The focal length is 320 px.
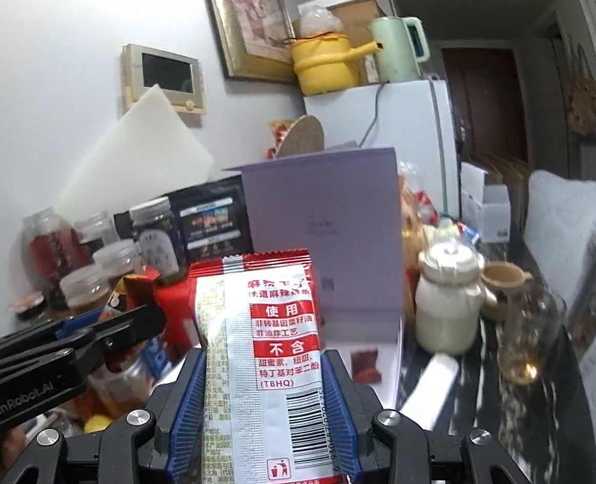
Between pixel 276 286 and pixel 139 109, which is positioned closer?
pixel 276 286

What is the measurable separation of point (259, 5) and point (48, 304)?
1100 mm

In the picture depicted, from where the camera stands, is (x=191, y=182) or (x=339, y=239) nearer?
(x=339, y=239)

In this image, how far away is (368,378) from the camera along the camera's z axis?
385 millimetres

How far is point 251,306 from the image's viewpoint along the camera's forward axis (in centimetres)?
12.8

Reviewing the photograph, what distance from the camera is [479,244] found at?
73.8 cm

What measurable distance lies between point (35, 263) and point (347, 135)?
989mm

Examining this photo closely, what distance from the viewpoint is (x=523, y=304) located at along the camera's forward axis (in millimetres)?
315

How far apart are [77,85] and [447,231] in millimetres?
828

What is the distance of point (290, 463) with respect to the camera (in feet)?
0.278

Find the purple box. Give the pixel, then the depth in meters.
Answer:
(322, 231), 0.441 meters

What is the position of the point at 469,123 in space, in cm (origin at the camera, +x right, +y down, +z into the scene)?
(205.2, -144.1, 318.2)

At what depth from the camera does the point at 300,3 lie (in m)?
1.187

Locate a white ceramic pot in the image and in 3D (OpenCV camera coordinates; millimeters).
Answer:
[451, 303], at (198, 73, 365)

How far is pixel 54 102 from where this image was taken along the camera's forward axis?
1.265 feet

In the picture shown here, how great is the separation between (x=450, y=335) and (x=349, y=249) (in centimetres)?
18.5

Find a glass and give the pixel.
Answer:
(528,339)

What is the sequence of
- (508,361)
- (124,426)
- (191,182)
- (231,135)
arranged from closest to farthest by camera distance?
(124,426), (508,361), (191,182), (231,135)

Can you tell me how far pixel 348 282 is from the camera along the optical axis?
1.476ft

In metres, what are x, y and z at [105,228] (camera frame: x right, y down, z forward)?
(-0.277, -0.025, 0.397)
